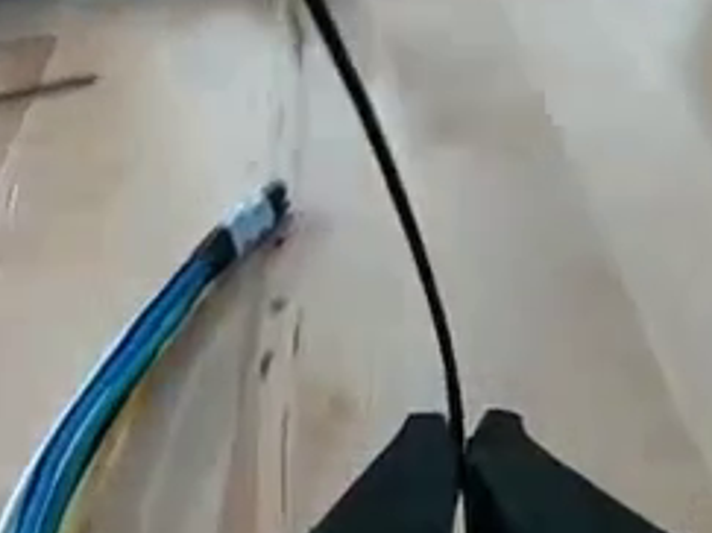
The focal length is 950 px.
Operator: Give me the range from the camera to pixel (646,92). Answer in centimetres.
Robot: Approx. 30.4 centimetres.
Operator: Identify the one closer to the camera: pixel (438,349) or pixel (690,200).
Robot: Pixel (438,349).
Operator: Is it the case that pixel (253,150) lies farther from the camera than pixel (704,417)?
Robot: Yep.
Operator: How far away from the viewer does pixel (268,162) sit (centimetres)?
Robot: Approx. 29.2 centimetres.
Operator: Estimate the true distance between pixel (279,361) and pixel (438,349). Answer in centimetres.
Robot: Approx. 3.7 centimetres.
